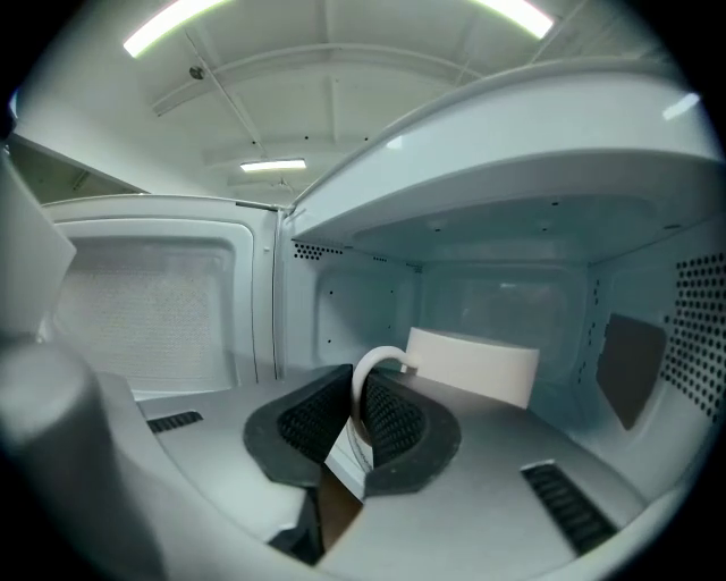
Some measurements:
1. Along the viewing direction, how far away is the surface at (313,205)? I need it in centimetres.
12.3 centimetres
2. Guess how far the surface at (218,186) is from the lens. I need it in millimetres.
3004 millimetres
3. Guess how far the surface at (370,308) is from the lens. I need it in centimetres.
24.7 centimetres
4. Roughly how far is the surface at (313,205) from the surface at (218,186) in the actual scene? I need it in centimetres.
496.6 centimetres
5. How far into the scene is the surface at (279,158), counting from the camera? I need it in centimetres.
257.7 centimetres
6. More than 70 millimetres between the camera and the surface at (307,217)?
yes
